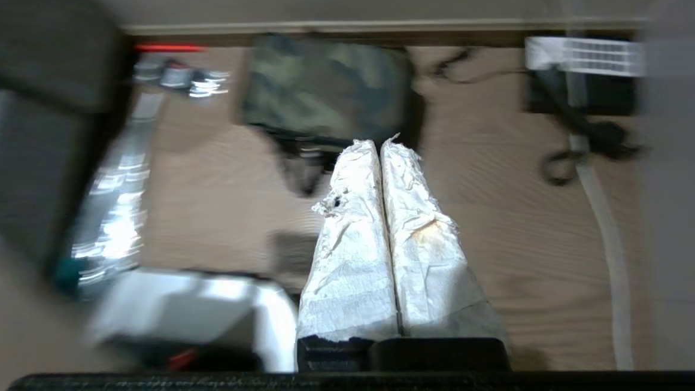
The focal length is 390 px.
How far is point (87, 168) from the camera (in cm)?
89.6
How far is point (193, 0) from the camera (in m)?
0.84
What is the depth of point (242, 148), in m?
0.90
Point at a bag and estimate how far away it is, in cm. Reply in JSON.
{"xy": [328, 95], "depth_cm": 69.8}
